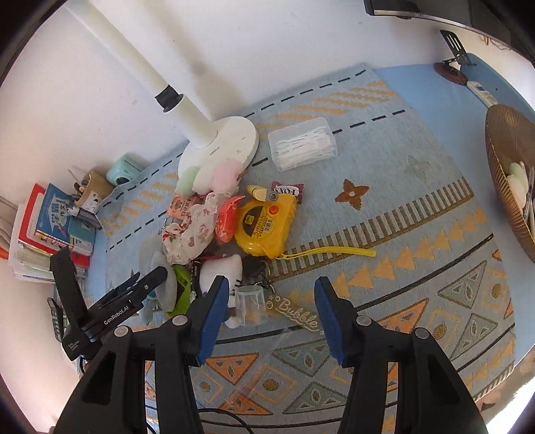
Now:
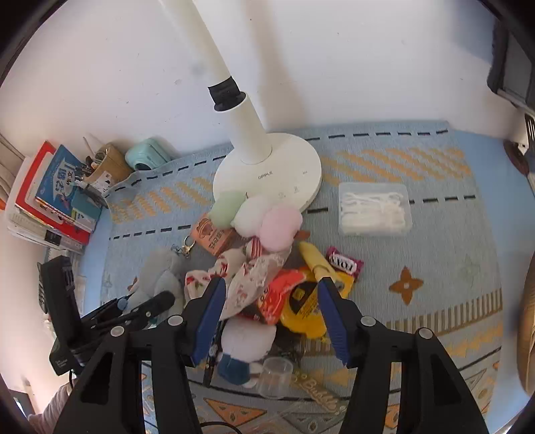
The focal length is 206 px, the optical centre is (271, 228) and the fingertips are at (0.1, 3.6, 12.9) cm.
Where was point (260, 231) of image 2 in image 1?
[212, 184]
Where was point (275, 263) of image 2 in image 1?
[223, 195]
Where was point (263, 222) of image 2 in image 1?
[213, 176]
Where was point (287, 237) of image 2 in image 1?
[231, 179]
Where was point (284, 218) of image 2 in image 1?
[227, 167]
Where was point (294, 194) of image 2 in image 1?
[237, 155]
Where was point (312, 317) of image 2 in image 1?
[265, 235]
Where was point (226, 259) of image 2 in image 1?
[190, 212]
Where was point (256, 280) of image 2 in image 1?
[211, 210]
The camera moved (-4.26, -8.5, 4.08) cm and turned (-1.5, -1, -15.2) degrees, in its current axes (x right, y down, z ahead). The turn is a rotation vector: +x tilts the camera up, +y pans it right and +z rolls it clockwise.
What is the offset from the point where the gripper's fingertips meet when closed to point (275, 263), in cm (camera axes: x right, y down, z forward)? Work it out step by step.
Same point in image 1: (223, 195)
Lens distortion: small
Corrected for the turn = (223, 195) rotated by (1.5, 1, 15.2) degrees = (238, 179)
Shift in y = 179 - 263 = -84 px
Pixels from centre = 179 - 228 = -49 px
Depth = (focal length * move down - pixels from centre * move ahead) / shift = (206 * (-8.5) - (-49) * 4.08) / (-84) = (-1751 - (-199.92)) / (-84) = -1551.08 / (-84) = 18.5 cm
Right of the camera = (x - centre x) * depth / focal length = (275 - 271) * 18.5 / 206 = 0.4 cm
Down from the camera = (y - centre y) * depth / focal length = (263 - 228) * 18.5 / 206 = 3.1 cm
Offset = (right, down, depth) - fingertips = (0.4, 3.1, 18.5) - (0.1, 3.6, 12.9) = (0.3, -0.5, 5.6) cm
Between the fingers? no
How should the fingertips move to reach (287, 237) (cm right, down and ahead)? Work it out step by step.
Same point in image 1: (231, 179)
Lens distortion: small
Corrected for the turn = (231, 179) rotated by (1.5, 1, 15.2) degrees = (249, 165)
Shift in y = 165 - 237 = -72 px
Pixels from centre = 165 - 228 = -63 px
Depth = (focal length * move down - pixels from centre * move ahead) / shift = (206 * (-8.5) - (-63) * 4.08) / (-72) = (-1751 - (-257.04)) / (-72) = -1493.96 / (-72) = 20.7 cm
Right of the camera = (x - centre x) * depth / focal length = (287 - 271) * 20.7 / 206 = 1.6 cm
Down from the camera = (y - centre y) * depth / focal length = (237 - 228) * 20.7 / 206 = 0.9 cm
Offset = (right, down, depth) - fingertips = (1.6, 0.9, 20.7) - (0.1, 3.6, 12.9) = (1.5, -2.7, 7.8) cm
Between the fingers? no
